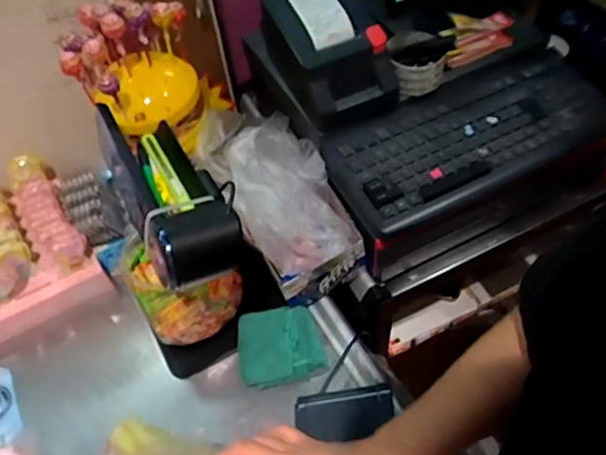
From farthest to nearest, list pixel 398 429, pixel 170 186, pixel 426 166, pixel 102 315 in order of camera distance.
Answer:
pixel 102 315
pixel 426 166
pixel 170 186
pixel 398 429

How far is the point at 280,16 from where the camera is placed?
0.718m

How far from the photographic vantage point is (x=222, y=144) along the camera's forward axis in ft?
2.419

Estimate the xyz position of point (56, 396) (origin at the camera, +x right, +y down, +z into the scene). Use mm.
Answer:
(-308, 212, 679)

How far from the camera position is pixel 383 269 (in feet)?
2.375

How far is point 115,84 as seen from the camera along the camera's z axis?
1.957 ft

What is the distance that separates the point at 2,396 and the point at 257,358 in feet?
1.108

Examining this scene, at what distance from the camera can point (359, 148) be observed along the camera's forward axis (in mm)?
707

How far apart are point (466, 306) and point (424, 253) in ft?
0.838

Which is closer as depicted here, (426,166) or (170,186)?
(170,186)

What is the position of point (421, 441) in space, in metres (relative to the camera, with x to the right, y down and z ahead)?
(0.090, 0.163, 0.411)

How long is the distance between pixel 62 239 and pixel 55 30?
26.2 centimetres

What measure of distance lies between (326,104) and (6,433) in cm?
57.5

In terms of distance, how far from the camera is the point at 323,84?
0.673m

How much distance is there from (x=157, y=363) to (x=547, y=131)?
1.981ft

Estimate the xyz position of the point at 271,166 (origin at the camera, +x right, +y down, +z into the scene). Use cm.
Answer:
(-4.3, -8.5, 74.2)

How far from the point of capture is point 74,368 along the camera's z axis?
0.700 meters

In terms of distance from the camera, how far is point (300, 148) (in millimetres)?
741

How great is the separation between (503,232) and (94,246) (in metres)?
0.578

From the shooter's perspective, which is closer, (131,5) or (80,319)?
(131,5)

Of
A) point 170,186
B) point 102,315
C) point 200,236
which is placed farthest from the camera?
point 102,315

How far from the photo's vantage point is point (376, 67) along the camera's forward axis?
69.0cm

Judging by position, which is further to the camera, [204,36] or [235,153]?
[204,36]
